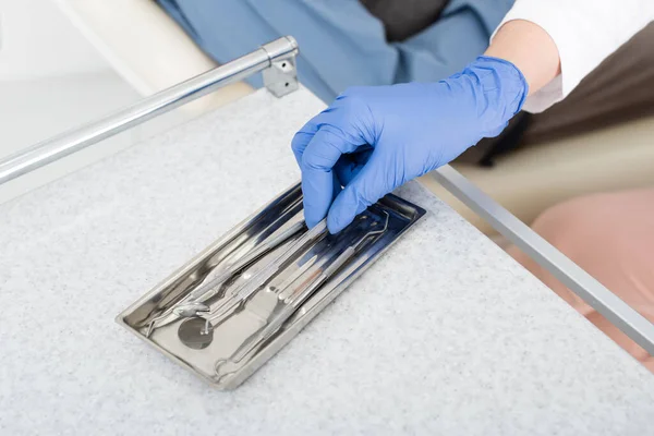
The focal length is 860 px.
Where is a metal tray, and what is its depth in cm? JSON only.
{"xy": [261, 287], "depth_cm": 54.7}
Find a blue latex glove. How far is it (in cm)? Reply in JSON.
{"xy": [399, 135], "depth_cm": 56.7}
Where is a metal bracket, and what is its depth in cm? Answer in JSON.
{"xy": [281, 76], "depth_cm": 67.1}
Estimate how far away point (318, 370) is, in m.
0.51
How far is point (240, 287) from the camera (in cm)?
54.4
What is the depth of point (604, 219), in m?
0.74
